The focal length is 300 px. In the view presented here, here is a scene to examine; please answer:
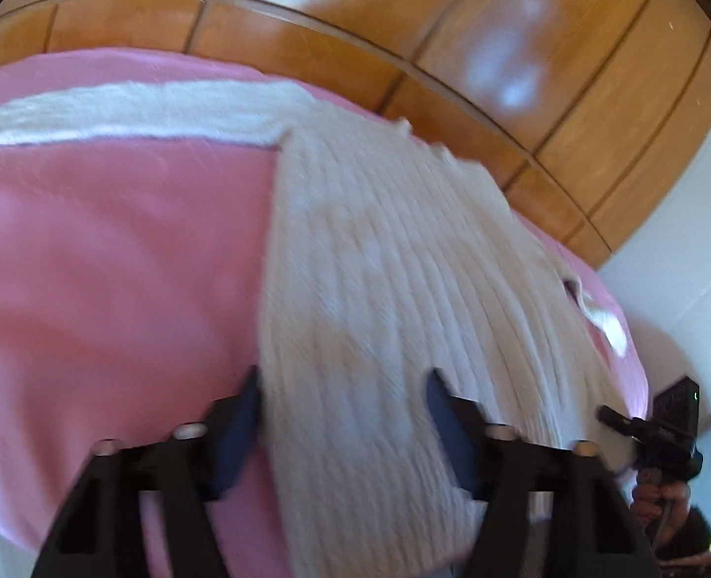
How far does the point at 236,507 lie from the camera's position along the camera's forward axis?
0.08 m

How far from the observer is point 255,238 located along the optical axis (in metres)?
0.17

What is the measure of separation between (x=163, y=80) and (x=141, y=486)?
40.2 cm

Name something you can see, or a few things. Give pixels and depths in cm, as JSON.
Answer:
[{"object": "pink bedsheet", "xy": [100, 264], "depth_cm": 10.1}]

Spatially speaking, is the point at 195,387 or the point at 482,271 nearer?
the point at 195,387

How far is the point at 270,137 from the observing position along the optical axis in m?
0.25

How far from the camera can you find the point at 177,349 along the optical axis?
0.10 meters

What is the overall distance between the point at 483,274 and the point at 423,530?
20.2 cm

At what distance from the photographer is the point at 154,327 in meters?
0.10

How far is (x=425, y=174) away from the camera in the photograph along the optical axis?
1.143 ft

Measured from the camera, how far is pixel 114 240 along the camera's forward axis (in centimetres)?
11.3

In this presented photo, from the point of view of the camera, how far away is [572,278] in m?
0.46

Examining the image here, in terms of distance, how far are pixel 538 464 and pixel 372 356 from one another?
9.5 cm

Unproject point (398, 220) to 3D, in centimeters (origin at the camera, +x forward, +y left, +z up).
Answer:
(24.4, -3.5, 5.6)

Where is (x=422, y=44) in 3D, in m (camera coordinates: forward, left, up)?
(0.419, -0.127, 0.455)

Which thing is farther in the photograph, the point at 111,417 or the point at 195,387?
the point at 195,387

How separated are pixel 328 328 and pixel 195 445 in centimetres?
8.8

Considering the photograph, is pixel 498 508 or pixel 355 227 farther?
pixel 355 227
